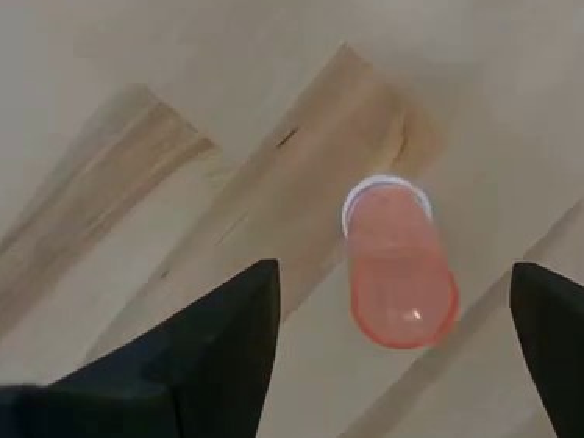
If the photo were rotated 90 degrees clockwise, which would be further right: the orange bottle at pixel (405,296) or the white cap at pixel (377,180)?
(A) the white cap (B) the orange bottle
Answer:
(A)
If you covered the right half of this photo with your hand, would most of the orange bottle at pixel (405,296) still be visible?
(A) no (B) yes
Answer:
(A)
